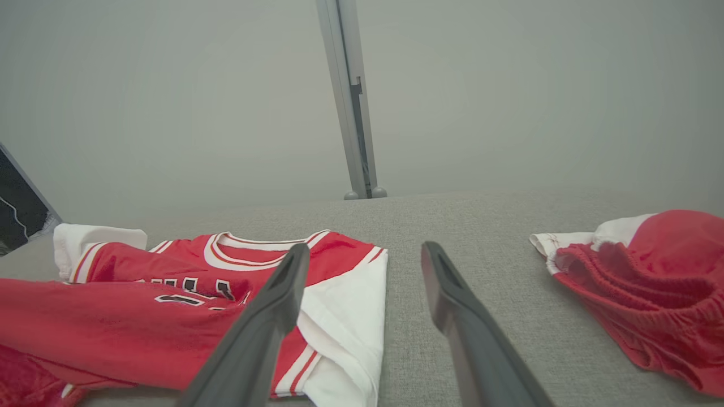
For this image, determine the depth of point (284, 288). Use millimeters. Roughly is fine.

82 mm

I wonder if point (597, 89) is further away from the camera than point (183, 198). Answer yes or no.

no

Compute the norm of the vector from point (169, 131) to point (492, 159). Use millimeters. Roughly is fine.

797 mm

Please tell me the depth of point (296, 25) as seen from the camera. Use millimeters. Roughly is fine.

554 mm

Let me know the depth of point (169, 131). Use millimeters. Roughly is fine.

690 mm

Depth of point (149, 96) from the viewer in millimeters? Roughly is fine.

650 mm

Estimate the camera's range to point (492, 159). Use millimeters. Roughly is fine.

661 mm

